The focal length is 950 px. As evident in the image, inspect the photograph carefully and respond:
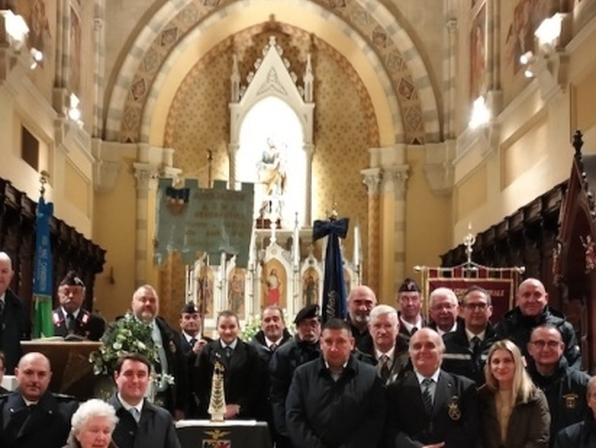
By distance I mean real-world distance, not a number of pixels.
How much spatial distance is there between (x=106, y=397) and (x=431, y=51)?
1379 cm

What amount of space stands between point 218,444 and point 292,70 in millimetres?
14470

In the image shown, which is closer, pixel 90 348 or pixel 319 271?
pixel 90 348

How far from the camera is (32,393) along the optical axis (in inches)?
182

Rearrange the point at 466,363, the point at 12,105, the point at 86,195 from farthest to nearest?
the point at 86,195
the point at 12,105
the point at 466,363

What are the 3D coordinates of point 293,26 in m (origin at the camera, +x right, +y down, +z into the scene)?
(-0.10, -3.89, 19.24)

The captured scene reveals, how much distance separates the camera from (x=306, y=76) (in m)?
19.2

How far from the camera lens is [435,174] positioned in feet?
59.4

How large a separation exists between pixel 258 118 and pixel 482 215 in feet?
18.2

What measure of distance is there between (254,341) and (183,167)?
12168mm

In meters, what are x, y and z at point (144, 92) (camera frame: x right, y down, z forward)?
(-2.93, -2.50, 18.12)

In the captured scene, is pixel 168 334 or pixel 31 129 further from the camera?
pixel 31 129

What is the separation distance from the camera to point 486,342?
233 inches

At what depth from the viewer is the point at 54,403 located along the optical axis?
4687mm

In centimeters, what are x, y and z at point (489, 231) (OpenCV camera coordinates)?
(284, 12, 1437)

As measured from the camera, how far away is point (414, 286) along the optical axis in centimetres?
666

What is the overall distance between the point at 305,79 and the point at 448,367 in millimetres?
14106

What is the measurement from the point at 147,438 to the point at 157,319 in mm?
1898

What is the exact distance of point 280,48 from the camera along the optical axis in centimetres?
1955

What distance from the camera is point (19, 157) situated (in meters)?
12.7

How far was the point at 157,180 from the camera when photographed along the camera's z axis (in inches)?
711

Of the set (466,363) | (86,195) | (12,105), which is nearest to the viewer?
(466,363)

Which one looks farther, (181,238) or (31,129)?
(31,129)
